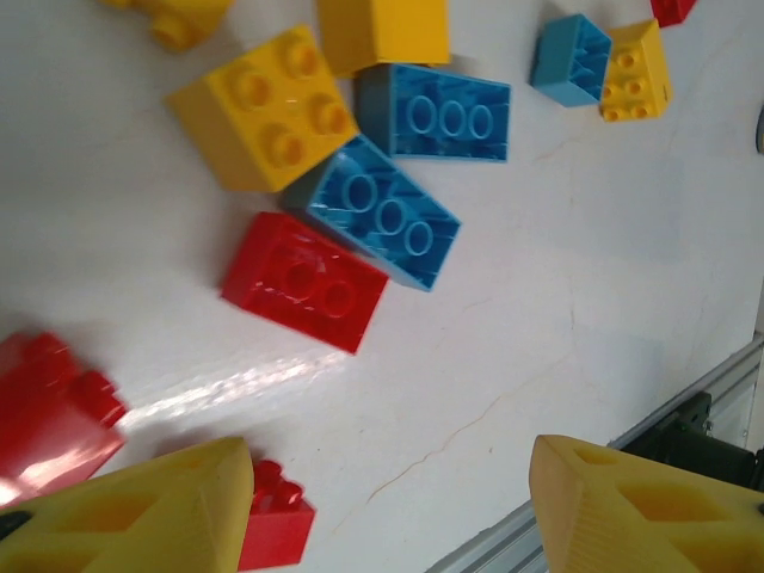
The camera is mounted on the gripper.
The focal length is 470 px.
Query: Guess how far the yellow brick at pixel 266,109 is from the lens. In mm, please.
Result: 116 mm.
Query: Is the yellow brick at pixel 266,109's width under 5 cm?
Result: Yes.
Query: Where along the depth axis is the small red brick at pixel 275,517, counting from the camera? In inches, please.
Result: 5.8 in.
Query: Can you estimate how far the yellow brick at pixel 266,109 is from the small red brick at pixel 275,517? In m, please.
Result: 0.122 m.
